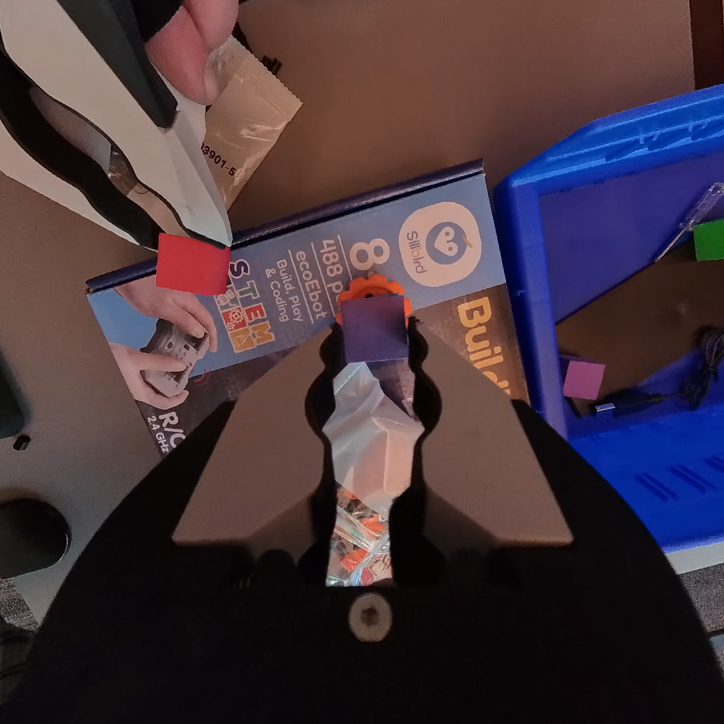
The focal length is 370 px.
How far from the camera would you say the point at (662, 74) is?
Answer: I'd say 22.9 cm.
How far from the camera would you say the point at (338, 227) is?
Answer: I'd say 19.8 cm.
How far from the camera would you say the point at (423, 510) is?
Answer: I'd say 7.3 cm.
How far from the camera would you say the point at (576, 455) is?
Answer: I'd say 7.8 cm.
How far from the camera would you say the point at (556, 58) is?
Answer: I'd say 22.8 cm.
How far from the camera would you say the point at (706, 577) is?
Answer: I'd say 115.3 cm.
